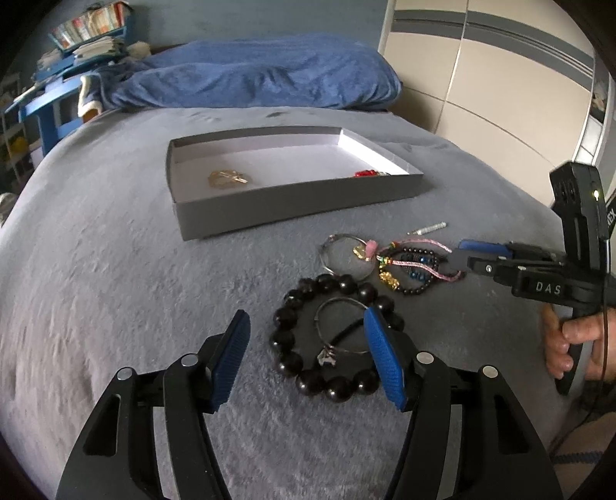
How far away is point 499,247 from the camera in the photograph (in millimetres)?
179

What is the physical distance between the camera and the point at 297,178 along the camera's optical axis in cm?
27.9

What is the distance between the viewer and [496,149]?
2.950 feet

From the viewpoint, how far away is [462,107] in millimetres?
1006

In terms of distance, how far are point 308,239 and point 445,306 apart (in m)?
0.127

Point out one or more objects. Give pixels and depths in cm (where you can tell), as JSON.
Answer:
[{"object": "black bead bracelet", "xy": [331, 338]}, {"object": "grey bed cover", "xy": [116, 288], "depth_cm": 13.2}]

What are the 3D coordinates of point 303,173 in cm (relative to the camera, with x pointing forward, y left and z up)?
(29.0, 0.6, 10.3)

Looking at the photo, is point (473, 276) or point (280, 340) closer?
point (280, 340)

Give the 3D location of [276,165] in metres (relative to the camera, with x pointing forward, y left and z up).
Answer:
(0.297, 0.042, 0.117)

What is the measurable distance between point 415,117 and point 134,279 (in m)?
1.837

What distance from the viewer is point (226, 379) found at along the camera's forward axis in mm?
75

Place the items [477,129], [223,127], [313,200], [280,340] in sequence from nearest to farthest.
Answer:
1. [280,340]
2. [313,200]
3. [223,127]
4. [477,129]

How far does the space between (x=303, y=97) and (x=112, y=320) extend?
0.949 meters

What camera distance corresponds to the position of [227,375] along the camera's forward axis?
0.253 ft

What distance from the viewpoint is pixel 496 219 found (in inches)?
12.15

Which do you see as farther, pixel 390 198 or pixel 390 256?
pixel 390 198

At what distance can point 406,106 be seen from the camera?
1.412m

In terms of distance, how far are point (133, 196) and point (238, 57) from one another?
95.1cm
